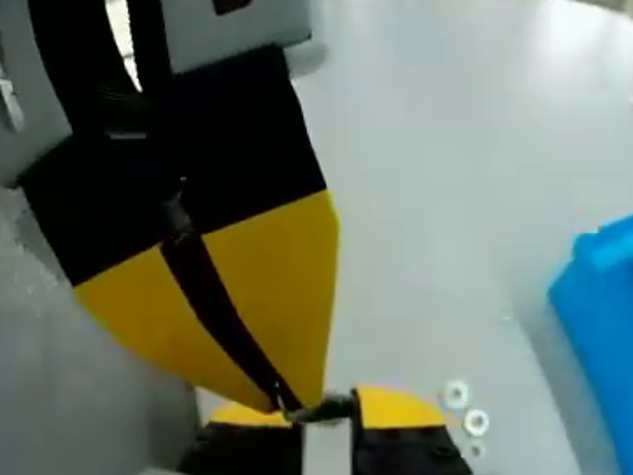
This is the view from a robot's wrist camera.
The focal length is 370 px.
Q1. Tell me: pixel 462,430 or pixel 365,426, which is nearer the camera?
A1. Should be pixel 365,426.

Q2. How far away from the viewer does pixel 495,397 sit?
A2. About 18.0 cm from the camera.

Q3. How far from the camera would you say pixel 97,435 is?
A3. Approximately 16.3 cm.

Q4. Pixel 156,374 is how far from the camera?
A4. About 19.4 cm.

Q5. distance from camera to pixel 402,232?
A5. It's roughly 25.1 cm from the lens.

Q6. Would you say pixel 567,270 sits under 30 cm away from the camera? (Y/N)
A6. Y.

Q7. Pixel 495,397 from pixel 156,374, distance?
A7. 19.3 cm

